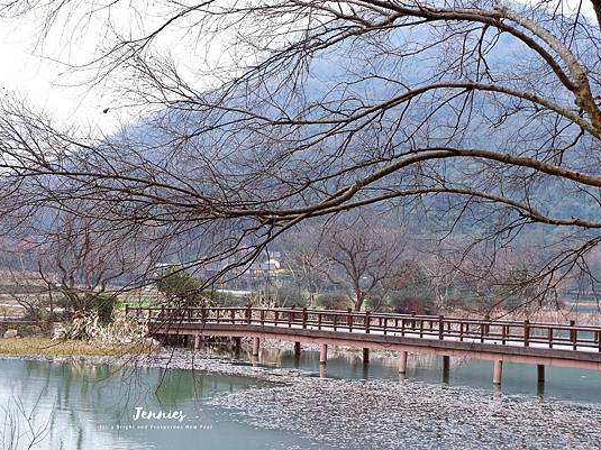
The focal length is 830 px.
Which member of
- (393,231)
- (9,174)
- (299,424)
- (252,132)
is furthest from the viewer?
(393,231)

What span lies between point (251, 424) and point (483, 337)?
9602 mm

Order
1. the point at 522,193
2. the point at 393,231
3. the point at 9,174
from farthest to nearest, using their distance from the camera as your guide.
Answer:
the point at 393,231
the point at 522,193
the point at 9,174

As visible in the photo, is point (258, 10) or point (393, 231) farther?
point (393, 231)

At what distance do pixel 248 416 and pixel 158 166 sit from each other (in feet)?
45.0

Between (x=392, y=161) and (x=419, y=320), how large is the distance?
872 inches

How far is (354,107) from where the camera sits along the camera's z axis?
5.35 metres

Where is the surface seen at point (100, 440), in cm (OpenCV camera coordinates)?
(-347, 375, 1447)

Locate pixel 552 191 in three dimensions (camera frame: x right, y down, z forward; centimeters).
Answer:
(496, -66, 1636)

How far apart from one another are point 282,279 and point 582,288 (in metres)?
40.5

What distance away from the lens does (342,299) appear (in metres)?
44.0

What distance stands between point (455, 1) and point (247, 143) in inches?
63.9

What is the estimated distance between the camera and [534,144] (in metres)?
7.07

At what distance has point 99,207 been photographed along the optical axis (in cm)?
404

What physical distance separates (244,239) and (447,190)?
3.81 ft

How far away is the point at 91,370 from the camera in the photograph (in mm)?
23693

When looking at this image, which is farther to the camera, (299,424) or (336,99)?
(299,424)

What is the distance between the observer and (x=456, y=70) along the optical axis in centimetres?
588

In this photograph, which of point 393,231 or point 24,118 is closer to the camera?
point 24,118

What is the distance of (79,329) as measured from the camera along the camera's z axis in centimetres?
607

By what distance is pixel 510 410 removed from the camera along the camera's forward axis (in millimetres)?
19845

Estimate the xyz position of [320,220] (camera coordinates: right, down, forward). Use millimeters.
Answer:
(180, -40, 7417)

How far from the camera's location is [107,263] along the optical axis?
5391 mm
